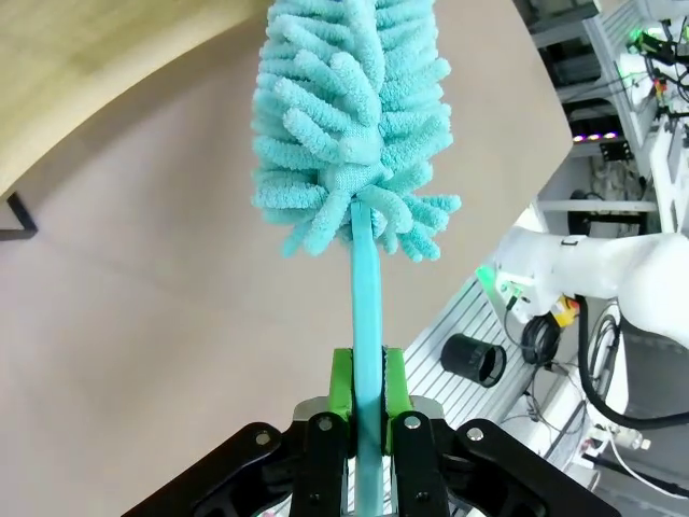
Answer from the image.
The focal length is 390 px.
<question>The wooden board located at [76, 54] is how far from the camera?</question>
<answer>15.2 centimetres.</answer>
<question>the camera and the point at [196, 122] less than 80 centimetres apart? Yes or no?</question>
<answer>Yes.</answer>
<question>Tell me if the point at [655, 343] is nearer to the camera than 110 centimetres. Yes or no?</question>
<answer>No.</answer>
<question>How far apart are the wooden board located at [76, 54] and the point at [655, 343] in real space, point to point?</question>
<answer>346.3 centimetres.</answer>
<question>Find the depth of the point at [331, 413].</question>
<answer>10.6 centimetres.</answer>
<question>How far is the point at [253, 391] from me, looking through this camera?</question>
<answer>39.6 centimetres.</answer>
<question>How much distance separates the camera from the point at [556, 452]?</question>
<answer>82.7 centimetres.</answer>
